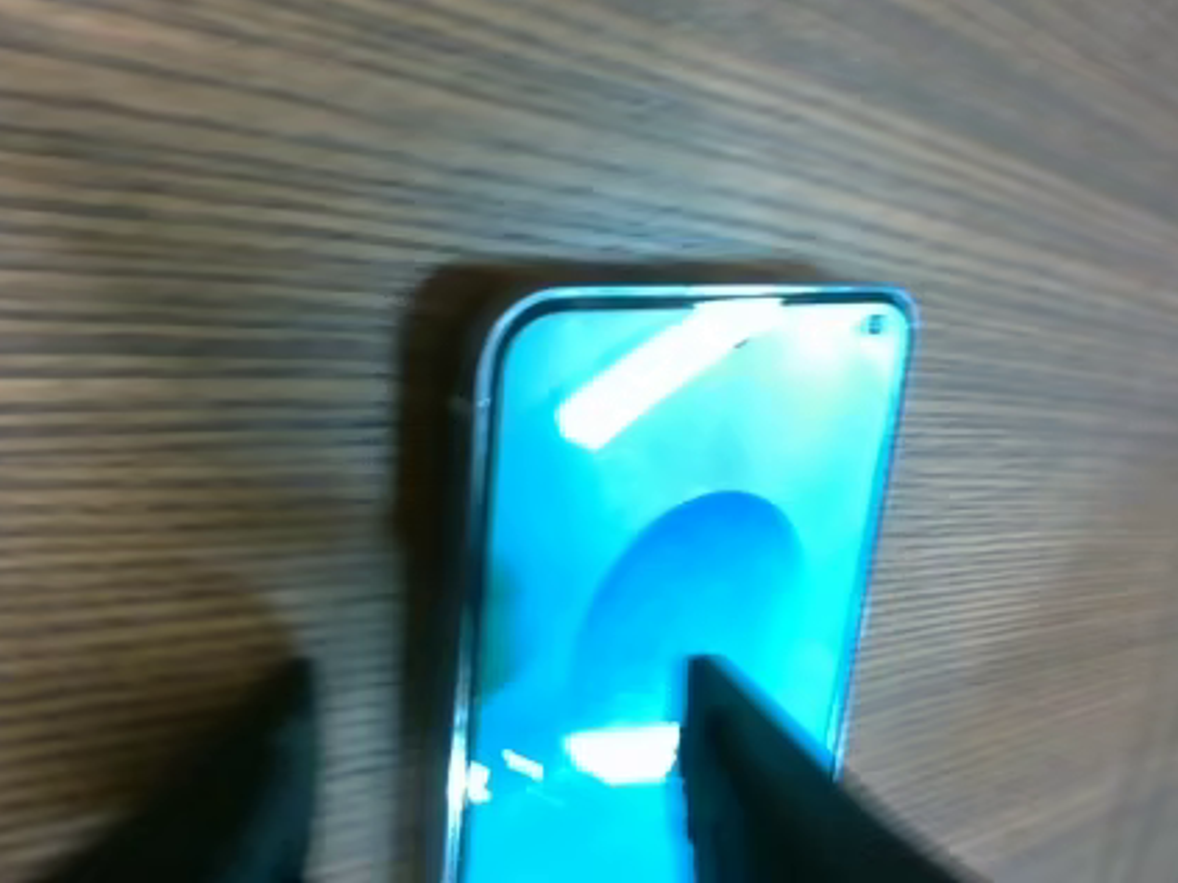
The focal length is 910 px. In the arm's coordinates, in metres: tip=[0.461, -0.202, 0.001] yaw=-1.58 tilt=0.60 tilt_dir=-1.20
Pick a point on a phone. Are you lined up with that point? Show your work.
Phone: pixel (686, 408)
Going straight down, the gripper lands at: (487, 694)
Error right in the image ~ 0.026 m
Error up in the image ~ 0.029 m
Image right, in the arm's axes = (cos(yaw), sin(yaw)) = (cos(-1.58), sin(-1.58)) = (-0.009, -1.000)
Image up, in the arm's axes = (-sin(yaw), cos(yaw)) = (1.000, -0.009)
Move = error right * image right + error up * image up = 0.026 * (-0.009, -1.000) + 0.029 * (1.000, -0.009) = (0.029, -0.026) m
New position = tip + move = (0.461, -0.202) + (0.029, -0.026) = (0.490, -0.228) m
Distance to move = sqrt(0.029**2 + (-0.026)**2) = 0.039 m
Lined up (within 0.02 m)? 0.039 >= 0.02, so no
